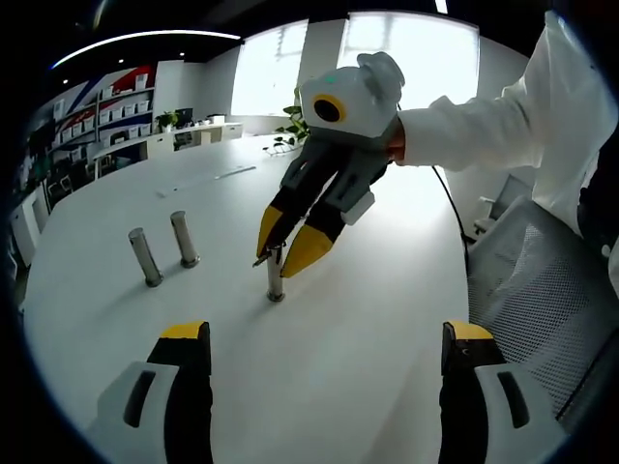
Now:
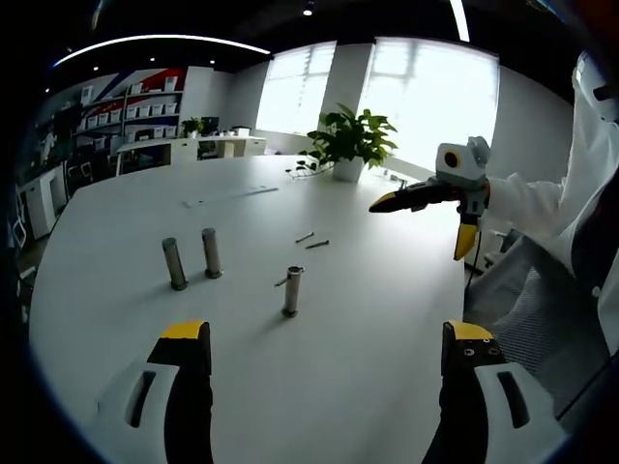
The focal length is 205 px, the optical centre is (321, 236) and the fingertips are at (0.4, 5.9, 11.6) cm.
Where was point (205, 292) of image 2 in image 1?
[182, 284]
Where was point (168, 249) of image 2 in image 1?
[137, 242]
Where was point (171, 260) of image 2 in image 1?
[141, 254]
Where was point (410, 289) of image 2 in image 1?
[404, 259]
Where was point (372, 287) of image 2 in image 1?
[363, 259]
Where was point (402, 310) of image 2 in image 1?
[399, 283]
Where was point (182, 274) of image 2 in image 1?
[155, 267]
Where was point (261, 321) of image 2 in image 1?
[246, 309]
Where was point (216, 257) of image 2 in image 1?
[188, 243]
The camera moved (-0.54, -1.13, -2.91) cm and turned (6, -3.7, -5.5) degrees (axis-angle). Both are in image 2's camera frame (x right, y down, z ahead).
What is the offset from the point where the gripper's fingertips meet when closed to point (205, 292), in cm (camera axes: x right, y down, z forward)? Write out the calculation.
Same point in image 1: (182, 284)
Lens distortion: too large to triangulate
Estimated depth ≈ 21.7 cm
Right of the camera ≈ -14.4 cm
Down from the camera ≈ 7.0 cm
Offset = (right, down, depth) − fingertips = (-14.4, 7.0, 21.7) − (0.4, 5.9, 11.6) = (-14.8, 1.1, 10.1) cm
Would the fingertips close on that exact spot? no
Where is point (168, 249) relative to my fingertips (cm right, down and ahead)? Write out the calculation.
Same point in image 1: (137, 242)
Lens distortion: too large to triangulate
Estimated depth ≈ 18.1 cm
Right of the camera ≈ -17.1 cm
Down from the camera ≈ 1.5 cm
Offset = (right, down, depth) − fingertips = (-17.1, 1.5, 18.1) − (0.4, 5.9, 11.6) = (-17.5, -4.4, 6.5) cm
Would the fingertips close on that exact spot? no
